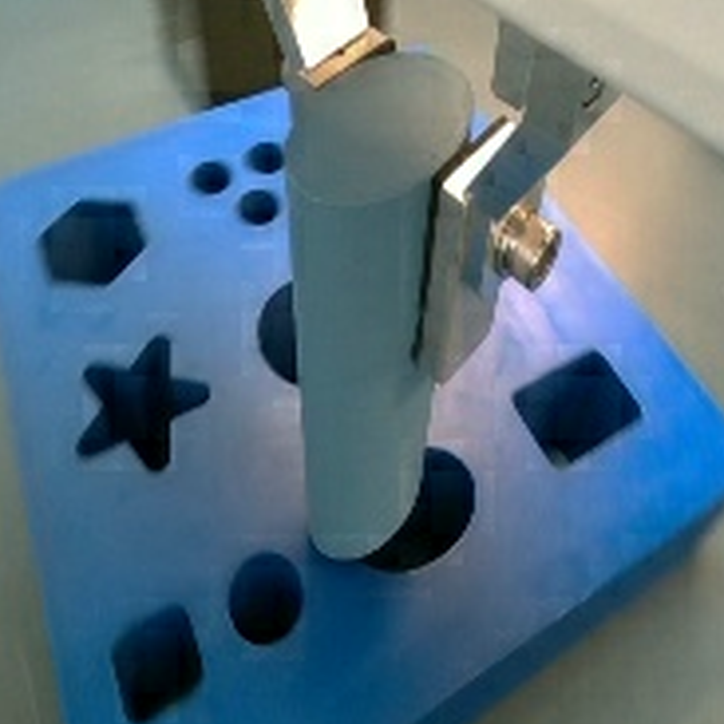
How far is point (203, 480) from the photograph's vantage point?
0.199 m

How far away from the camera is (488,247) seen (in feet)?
0.377

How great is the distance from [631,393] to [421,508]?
8.3cm

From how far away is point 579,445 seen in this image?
259mm

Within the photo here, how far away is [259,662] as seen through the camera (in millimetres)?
171

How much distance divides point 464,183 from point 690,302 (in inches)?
10.35

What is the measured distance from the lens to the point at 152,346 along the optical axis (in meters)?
0.228

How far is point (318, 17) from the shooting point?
129mm

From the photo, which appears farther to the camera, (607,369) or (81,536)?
(607,369)

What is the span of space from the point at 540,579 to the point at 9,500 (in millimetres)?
206

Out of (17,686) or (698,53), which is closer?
(698,53)

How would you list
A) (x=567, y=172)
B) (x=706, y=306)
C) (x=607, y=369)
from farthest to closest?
(x=567, y=172)
(x=706, y=306)
(x=607, y=369)

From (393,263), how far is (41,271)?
179mm

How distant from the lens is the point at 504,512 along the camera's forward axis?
20.0cm

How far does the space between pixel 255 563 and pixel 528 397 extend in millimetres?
111

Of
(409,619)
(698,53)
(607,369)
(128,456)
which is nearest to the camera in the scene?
(698,53)

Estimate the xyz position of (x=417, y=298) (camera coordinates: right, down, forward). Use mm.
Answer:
(12, -10, 131)

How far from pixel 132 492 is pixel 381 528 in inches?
3.22

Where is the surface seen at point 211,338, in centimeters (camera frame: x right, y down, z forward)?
(-5.5, -0.6, 22.9)

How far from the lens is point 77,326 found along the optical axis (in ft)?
0.748

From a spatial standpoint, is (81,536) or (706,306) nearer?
(81,536)

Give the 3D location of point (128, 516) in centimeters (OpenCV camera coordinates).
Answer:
(-7.3, 3.6, 19.1)

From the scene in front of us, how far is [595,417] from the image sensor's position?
247mm
